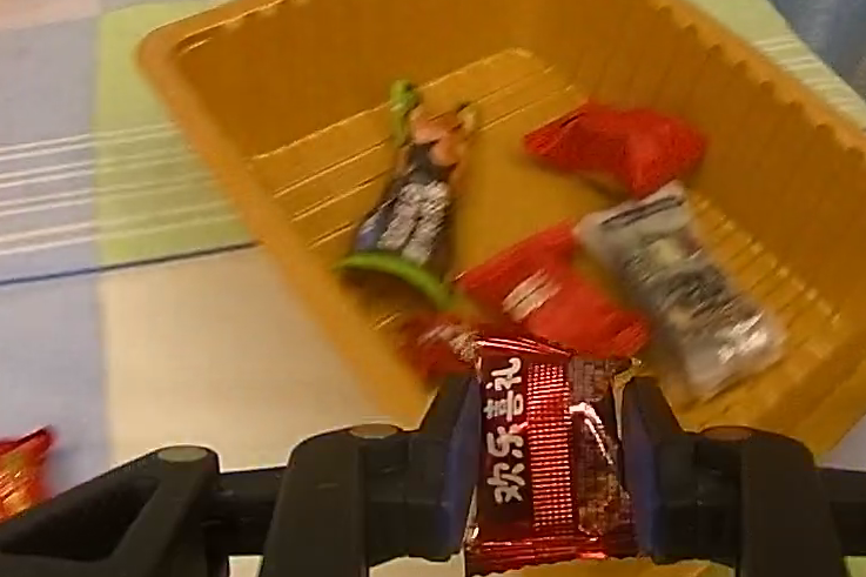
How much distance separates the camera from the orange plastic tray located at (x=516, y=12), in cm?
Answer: 42.6 centimetres
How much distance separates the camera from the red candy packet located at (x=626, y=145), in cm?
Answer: 35.1 centimetres
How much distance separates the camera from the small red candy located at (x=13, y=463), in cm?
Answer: 23.4 centimetres
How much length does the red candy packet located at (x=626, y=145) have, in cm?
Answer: 6.3 centimetres
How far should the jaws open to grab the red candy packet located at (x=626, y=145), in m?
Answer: 0.029 metres
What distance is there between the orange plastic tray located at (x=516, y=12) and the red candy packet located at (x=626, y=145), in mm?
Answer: 113 millimetres
